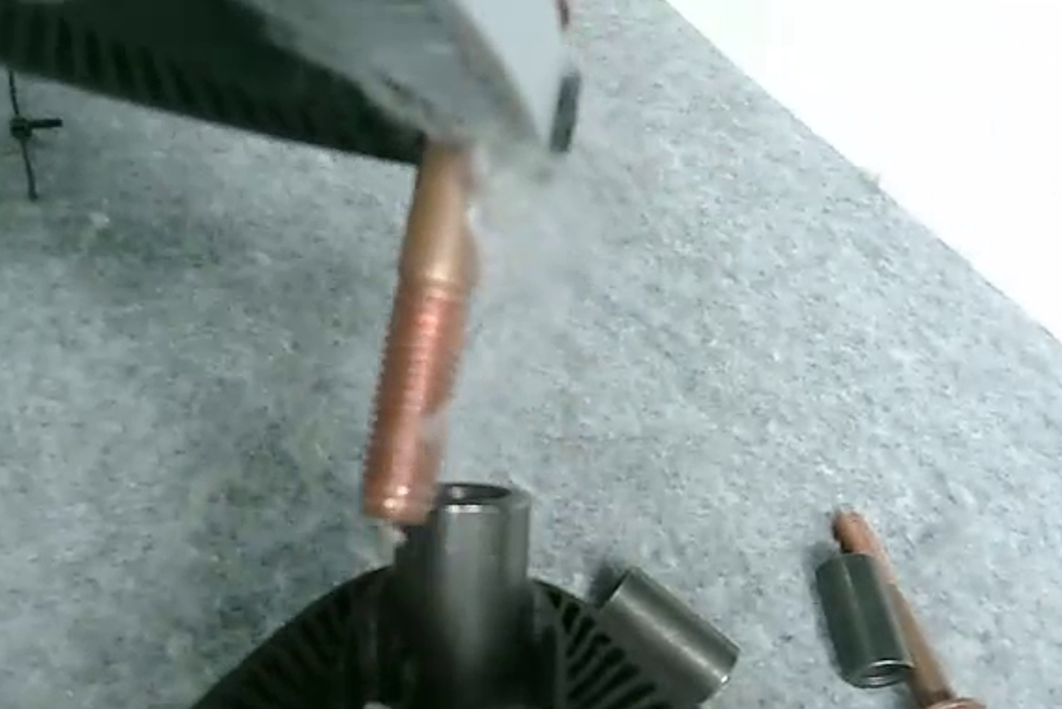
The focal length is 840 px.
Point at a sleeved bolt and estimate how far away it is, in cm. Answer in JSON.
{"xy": [887, 623], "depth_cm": 22.3}
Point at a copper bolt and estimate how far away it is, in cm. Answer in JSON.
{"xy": [423, 341], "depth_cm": 9.6}
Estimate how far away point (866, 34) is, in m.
0.42
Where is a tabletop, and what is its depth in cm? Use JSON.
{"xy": [90, 474], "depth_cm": 19.1}
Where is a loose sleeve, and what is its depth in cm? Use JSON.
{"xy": [670, 635], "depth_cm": 20.1}
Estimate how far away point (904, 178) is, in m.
0.43
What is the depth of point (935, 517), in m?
0.28
